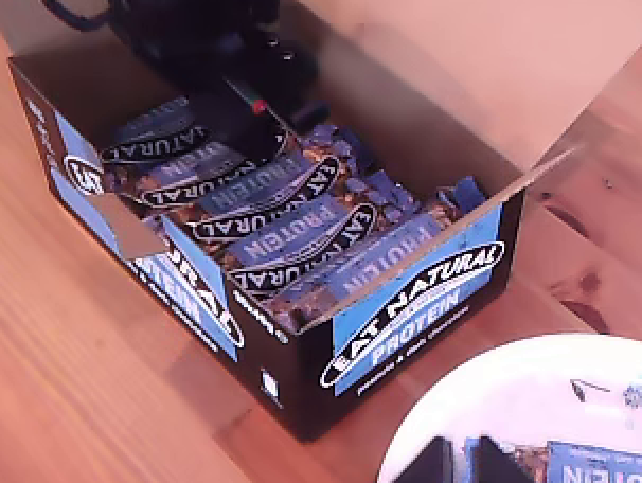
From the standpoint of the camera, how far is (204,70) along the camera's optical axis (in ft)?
1.461

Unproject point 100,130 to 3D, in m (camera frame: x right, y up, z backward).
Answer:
(-0.123, 0.063, -0.568)

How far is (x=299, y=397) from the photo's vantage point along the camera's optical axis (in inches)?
16.38

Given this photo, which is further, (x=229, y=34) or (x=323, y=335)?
(x=229, y=34)

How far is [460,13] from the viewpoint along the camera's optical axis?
487 mm

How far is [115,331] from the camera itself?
0.500 metres

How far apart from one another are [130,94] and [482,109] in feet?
0.714

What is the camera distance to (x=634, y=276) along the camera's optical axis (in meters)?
0.512

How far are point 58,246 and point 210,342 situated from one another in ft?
0.389

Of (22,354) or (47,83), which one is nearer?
(22,354)

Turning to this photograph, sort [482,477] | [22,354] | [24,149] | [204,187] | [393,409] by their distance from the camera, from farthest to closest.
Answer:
1. [24,149]
2. [204,187]
3. [22,354]
4. [393,409]
5. [482,477]

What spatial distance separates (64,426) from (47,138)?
14.9 cm

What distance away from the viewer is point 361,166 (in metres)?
0.551

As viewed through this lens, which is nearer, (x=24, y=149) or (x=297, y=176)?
(x=297, y=176)

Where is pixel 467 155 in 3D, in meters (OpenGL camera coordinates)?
(0.072, 0.043, -0.470)

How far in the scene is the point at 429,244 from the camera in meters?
0.412

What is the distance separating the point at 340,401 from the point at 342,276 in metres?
0.063

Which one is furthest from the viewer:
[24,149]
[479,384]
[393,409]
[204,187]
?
[24,149]

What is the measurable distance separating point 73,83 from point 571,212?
0.288 metres

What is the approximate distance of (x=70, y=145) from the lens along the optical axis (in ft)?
1.582

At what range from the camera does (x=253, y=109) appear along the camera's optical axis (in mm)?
444

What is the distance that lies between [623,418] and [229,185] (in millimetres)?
243

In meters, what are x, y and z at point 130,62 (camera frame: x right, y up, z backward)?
(-0.106, 0.101, -0.565)
